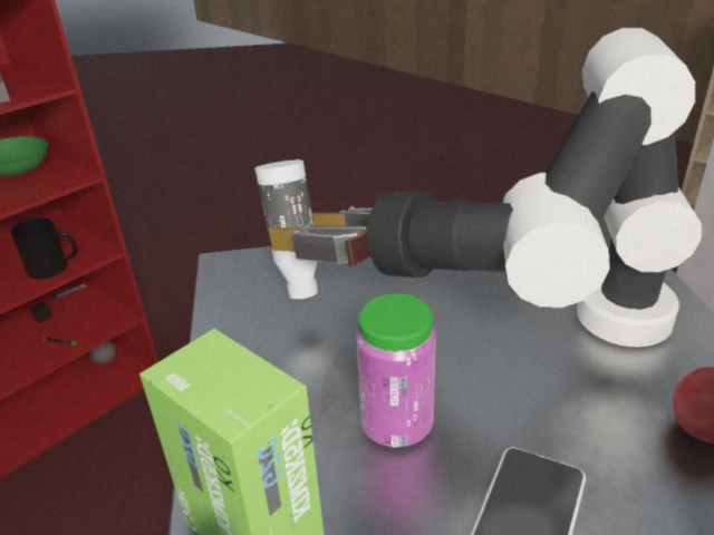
How far does the box at (235,440) lie from the point of view of this shot? Measure in centimetres. Number only.
=> 37.7
Checking: how far is the bottle at (288,213) from my camera right now? Measure in centimetres. Number only.
=> 65.0
Need depth of the jar at (396,369) from the camera. Measure in centimetres. Number only.
=> 50.6
How far is the surface at (340,392) from me, looking through this camera? Measure in centimetres. Number only.
=> 62.1
distance from camera to the surface at (658,100)? Measure in centimetres. Number only.
=> 51.7
